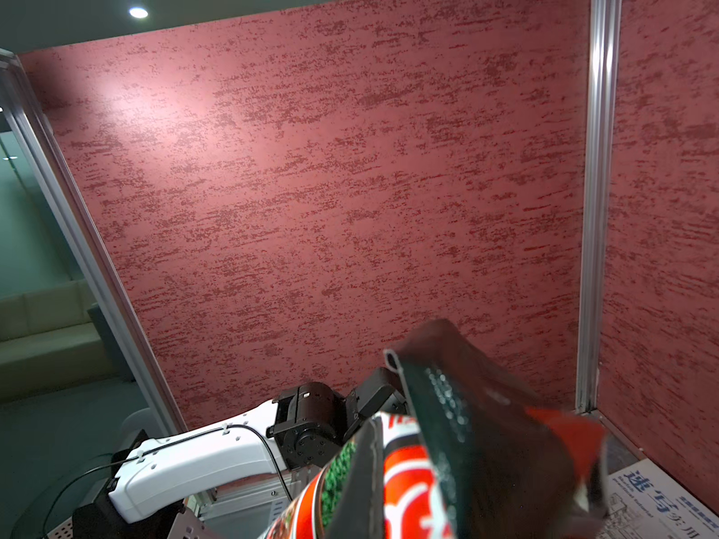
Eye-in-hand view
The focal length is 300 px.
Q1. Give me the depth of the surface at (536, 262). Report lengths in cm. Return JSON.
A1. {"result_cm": 67.1}

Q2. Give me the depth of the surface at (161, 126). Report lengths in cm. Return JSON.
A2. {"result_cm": 54.9}

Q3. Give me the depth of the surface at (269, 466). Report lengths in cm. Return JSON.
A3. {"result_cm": 36.1}

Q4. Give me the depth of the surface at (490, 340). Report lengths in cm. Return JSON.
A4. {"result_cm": 72.5}

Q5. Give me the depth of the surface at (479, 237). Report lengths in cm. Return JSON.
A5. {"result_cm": 64.4}

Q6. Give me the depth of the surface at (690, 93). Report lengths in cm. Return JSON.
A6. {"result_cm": 41.9}

